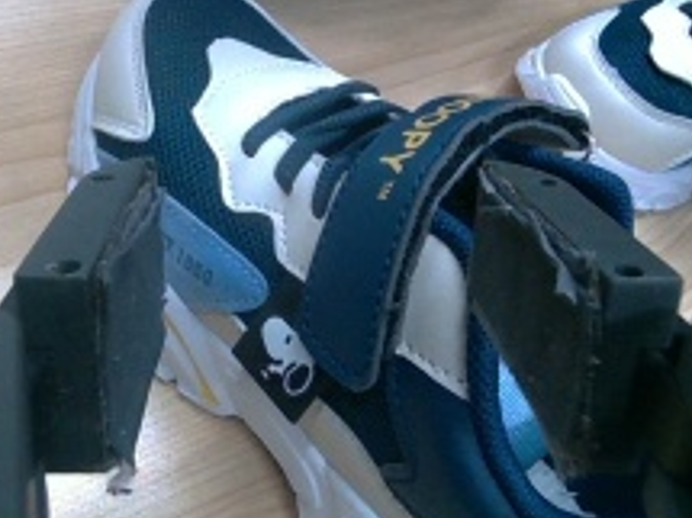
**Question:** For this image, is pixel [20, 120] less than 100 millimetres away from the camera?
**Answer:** No

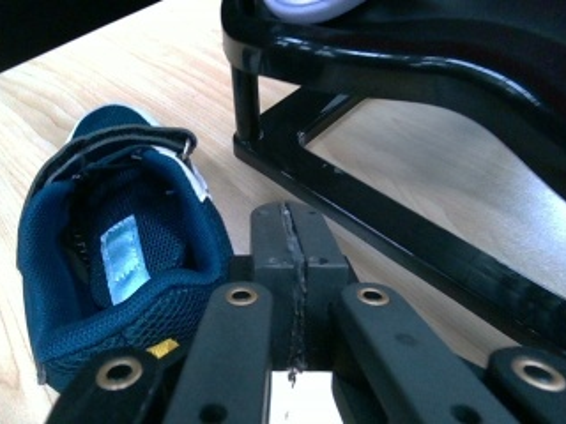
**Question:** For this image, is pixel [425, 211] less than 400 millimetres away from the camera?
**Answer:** Yes

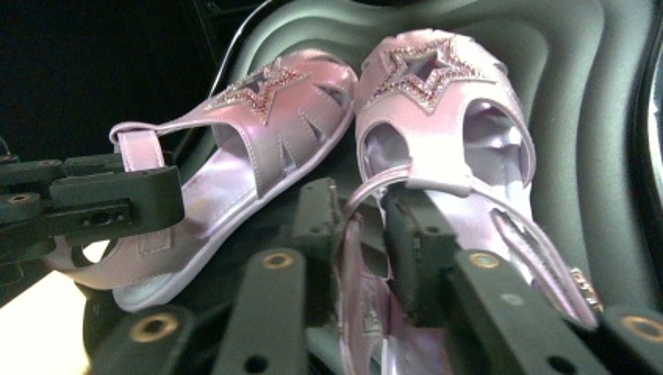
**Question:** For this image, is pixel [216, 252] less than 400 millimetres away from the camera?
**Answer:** Yes

